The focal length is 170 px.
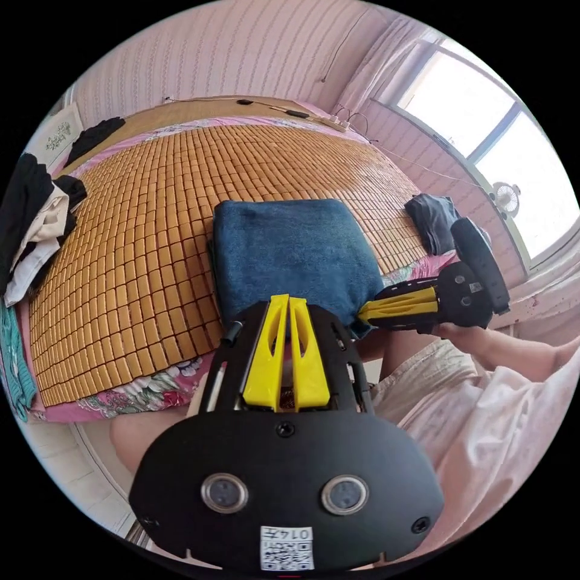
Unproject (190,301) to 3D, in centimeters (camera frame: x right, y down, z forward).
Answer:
(-20.6, 1.2, 31.1)

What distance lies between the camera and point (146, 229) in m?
0.326

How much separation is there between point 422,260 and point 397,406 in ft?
2.027

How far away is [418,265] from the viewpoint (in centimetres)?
58.5

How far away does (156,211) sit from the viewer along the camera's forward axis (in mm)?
354

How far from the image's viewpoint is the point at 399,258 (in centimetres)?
54.4

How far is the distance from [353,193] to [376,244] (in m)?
0.270

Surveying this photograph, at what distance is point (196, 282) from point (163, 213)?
252 mm

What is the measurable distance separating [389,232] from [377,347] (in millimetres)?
484

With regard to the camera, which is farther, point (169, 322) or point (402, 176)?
point (402, 176)

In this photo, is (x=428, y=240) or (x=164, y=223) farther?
(x=428, y=240)

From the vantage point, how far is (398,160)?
4.627ft

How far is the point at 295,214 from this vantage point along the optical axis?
359 mm

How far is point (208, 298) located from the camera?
32.2 centimetres

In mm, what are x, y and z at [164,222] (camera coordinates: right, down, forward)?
(-334, -190, 346)

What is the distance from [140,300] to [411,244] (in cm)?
92.9

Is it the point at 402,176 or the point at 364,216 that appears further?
the point at 402,176

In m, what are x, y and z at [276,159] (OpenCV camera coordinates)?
(-0.063, -0.563, 0.573)

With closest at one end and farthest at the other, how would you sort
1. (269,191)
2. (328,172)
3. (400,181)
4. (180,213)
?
1. (180,213)
2. (269,191)
3. (328,172)
4. (400,181)

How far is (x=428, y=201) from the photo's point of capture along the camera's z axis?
597mm

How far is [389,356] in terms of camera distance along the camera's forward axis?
435 mm

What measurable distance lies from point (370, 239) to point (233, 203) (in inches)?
17.51

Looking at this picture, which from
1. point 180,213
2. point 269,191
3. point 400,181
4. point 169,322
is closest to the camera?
point 169,322
